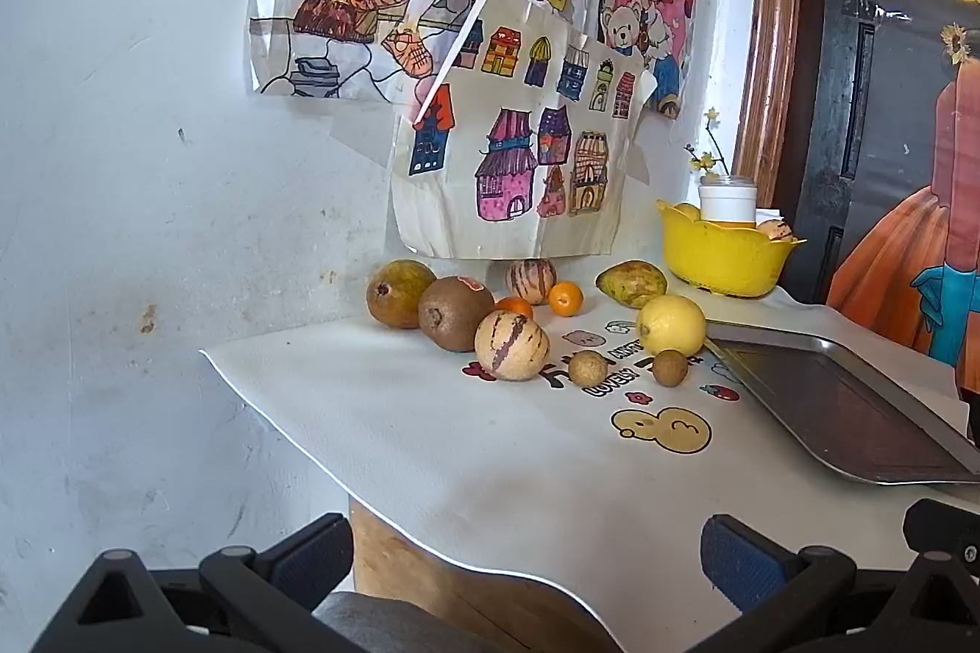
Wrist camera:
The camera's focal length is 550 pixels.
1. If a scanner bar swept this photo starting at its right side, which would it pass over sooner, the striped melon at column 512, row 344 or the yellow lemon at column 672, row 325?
the yellow lemon
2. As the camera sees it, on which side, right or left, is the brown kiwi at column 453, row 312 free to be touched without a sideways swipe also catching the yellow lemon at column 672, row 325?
left
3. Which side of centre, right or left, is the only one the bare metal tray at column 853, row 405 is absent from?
left
